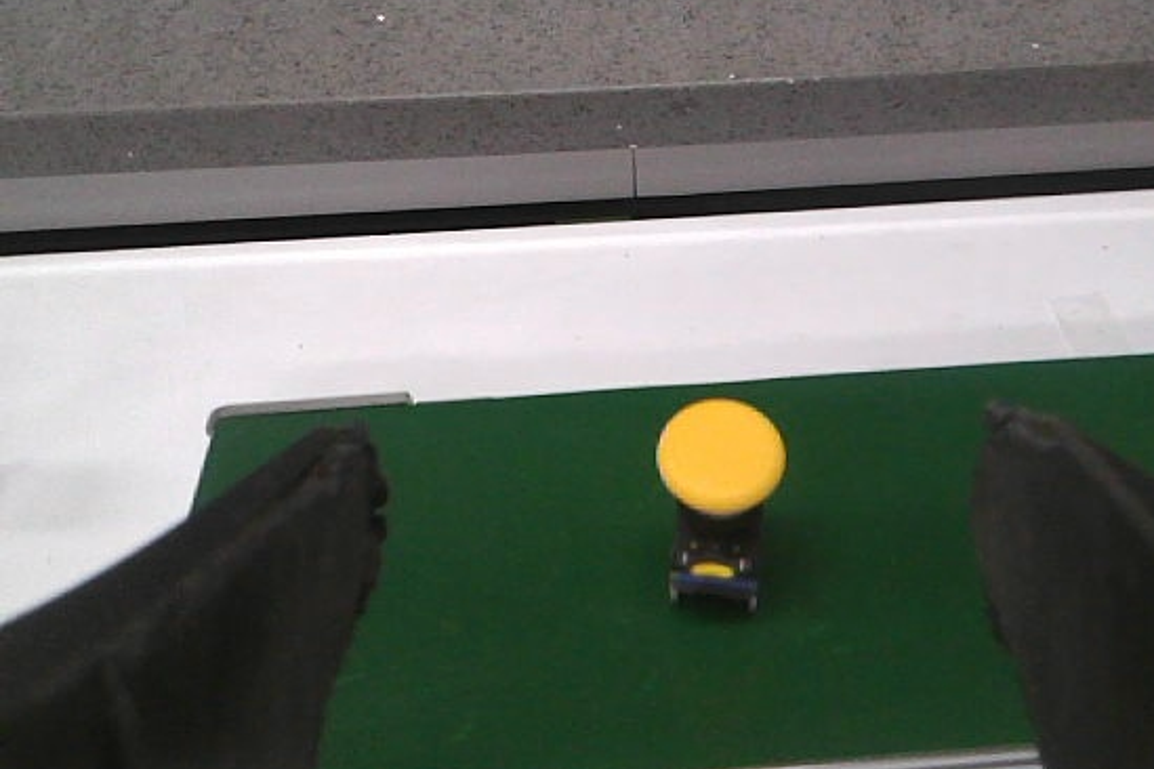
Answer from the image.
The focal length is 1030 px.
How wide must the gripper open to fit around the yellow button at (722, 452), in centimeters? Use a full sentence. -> The span of the yellow button at (722, 452) from edge to edge is 4.0 centimeters.
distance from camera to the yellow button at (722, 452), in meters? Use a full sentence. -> The camera sees the yellow button at (722, 452) at a depth of 0.319 meters.
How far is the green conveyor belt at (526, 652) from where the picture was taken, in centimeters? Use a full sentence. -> The camera sees the green conveyor belt at (526, 652) at a depth of 34.2 centimeters.
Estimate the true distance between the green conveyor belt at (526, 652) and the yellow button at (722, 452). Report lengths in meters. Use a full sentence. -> The real-world distance between the green conveyor belt at (526, 652) and the yellow button at (722, 452) is approximately 0.097 meters.
